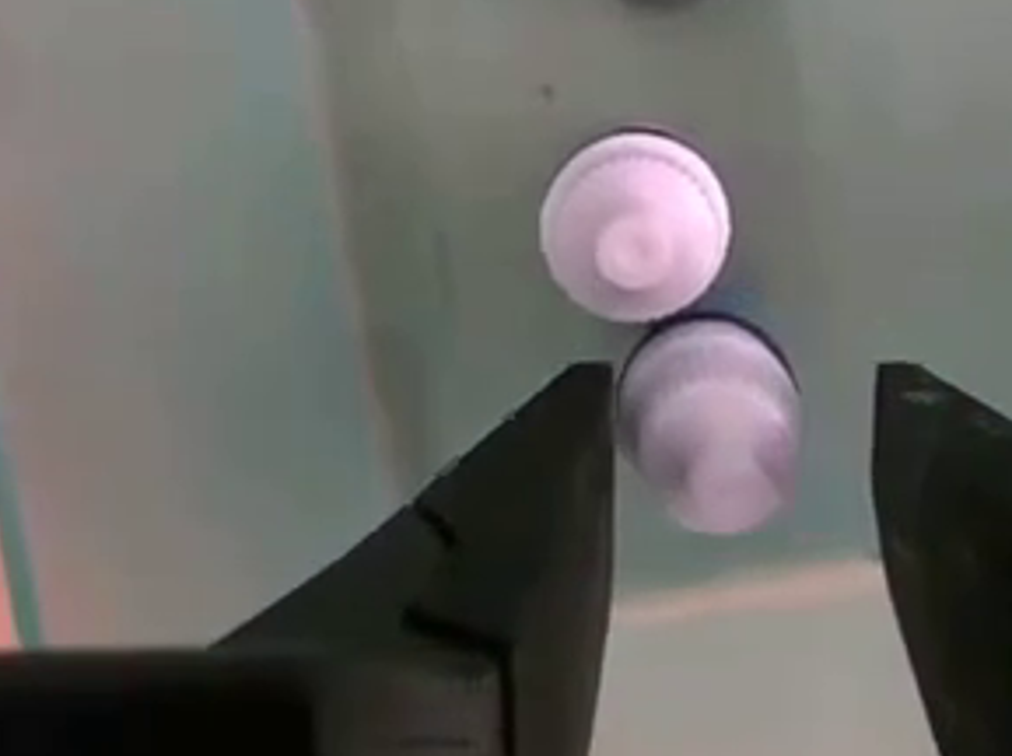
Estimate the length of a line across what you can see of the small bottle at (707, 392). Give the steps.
Actual span ~ 2.1 cm
Endpoints: (707, 316), (707, 530)
Span in the image = 530 - 316 = 214 px
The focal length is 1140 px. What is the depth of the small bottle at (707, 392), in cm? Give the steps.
Distance = focal length * actual span / span in the image = 1140 * 2.1 / 214 = 11.2 cm
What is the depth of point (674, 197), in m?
0.100
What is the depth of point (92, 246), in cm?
14.0
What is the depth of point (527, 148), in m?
0.139
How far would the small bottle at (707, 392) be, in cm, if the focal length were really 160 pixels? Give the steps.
Distance = focal length * actual span / span in the image = 160 * 2.1 / 214 = 1.6 cm
